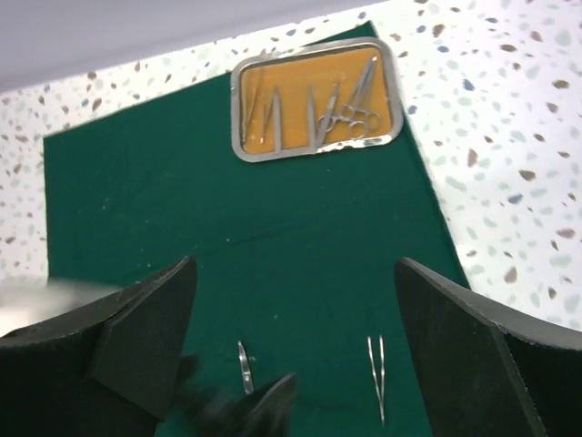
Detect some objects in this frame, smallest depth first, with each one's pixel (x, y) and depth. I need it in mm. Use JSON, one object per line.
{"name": "silver tweezers", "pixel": [379, 389], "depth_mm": 440}
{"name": "green cloth", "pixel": [296, 258], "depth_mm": 501}
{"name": "silver surgical scissors", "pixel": [361, 120], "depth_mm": 535}
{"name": "silver tweezers", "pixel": [311, 109], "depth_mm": 555}
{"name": "silver tweezers", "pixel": [276, 102], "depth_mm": 570}
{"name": "metal tray", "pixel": [255, 100], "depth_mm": 580}

